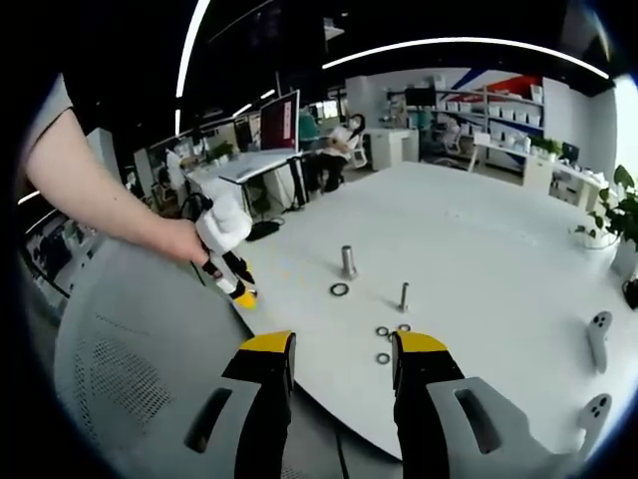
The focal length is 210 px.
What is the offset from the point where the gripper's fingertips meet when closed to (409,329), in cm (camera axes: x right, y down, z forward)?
(10.0, 7.9, 15.5)

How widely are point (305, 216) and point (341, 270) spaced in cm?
29.8

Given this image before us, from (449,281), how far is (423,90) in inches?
160.35

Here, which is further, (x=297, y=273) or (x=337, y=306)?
(x=297, y=273)

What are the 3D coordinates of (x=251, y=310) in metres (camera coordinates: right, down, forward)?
(-0.153, 0.131, 0.355)

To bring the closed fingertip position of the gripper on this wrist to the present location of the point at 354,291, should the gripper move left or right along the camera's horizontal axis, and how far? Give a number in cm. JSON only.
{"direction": "right", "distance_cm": 2.4}

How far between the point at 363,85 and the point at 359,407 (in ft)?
19.934

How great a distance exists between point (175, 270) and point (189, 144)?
4.611m

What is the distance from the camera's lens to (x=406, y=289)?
293 millimetres

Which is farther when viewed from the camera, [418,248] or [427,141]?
[427,141]

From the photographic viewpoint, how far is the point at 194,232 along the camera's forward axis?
26.0 cm

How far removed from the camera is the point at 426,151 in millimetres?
3756

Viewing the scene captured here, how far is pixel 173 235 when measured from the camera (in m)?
0.230

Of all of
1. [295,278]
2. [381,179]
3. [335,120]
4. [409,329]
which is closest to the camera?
[409,329]

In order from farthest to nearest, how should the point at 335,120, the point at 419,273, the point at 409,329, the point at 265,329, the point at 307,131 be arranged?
the point at 335,120
the point at 307,131
the point at 419,273
the point at 265,329
the point at 409,329

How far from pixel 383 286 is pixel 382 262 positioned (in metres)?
0.069

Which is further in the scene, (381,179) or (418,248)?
(381,179)

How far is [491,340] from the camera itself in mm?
226

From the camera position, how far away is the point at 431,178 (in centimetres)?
86.3

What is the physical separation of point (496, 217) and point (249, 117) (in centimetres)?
539.8

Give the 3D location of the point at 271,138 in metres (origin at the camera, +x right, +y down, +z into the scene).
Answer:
(-0.274, -0.442, 0.816)

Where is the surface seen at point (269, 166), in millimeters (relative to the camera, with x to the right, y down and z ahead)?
(-217, -247, 655)

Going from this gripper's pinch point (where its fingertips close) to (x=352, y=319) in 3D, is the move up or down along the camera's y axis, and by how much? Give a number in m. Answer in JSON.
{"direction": "down", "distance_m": 0.070}

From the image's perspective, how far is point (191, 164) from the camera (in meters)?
2.978

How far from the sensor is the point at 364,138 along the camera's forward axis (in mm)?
3440

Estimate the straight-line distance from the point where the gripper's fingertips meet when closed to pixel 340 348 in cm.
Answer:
17.9

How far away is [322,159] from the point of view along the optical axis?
253.5 cm
